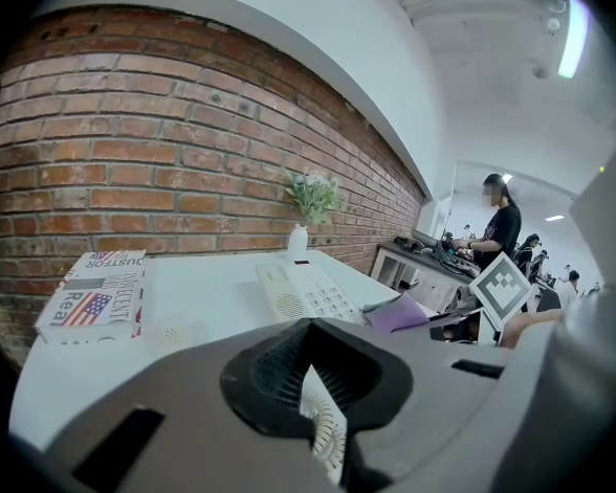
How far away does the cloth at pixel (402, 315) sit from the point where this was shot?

Roughly 20.1 centimeters

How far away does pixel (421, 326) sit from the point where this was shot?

Roughly 17.3 centimeters

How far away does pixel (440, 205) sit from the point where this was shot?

Roughly 200.6 centimeters

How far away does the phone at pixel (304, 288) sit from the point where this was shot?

Roughly 29.3 centimeters

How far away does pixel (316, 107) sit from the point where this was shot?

Roughly 48.7 centimeters

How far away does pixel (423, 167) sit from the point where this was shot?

Roughly 106.6 centimeters

